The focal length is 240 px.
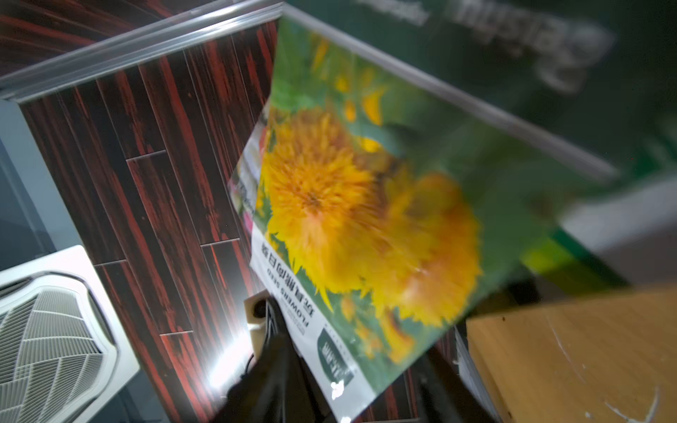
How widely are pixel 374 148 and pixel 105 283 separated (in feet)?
3.107

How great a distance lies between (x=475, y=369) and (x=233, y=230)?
2.022 ft

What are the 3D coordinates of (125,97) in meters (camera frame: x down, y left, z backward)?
(-0.239, 0.493, -0.537)

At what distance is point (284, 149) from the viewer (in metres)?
0.107

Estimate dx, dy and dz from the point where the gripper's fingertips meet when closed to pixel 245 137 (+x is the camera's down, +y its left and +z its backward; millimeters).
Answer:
(-203, 218, -437)

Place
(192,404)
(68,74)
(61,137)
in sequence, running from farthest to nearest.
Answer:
1. (192,404)
2. (61,137)
3. (68,74)

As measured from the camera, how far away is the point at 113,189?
0.600m

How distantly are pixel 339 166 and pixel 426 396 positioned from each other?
2.74 inches

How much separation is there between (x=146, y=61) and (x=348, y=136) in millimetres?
665

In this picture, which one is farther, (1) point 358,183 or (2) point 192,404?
(2) point 192,404

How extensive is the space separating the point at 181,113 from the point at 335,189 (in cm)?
60.6

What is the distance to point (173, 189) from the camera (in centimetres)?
58.3

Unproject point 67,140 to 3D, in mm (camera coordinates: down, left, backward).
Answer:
(-157, 675, -579)

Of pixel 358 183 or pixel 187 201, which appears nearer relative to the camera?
pixel 358 183

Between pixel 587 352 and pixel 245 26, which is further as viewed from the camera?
pixel 245 26

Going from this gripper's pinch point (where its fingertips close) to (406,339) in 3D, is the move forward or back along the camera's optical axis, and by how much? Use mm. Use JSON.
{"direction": "back", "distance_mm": 18}

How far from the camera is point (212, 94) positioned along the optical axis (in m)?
0.518

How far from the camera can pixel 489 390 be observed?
0.427 meters

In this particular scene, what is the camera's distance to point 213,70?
0.505 meters

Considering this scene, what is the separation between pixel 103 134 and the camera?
56.6cm

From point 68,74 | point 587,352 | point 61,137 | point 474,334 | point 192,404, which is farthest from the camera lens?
point 192,404

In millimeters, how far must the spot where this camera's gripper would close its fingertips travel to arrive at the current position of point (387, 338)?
21

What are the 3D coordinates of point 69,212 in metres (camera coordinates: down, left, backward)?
(0.006, 0.730, -0.632)

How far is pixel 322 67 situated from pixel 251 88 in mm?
501

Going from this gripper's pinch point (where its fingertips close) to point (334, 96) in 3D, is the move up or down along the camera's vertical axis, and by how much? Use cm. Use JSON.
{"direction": "up", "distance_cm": 8.8}

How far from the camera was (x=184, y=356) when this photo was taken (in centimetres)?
72.4

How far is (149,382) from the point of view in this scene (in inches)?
30.33
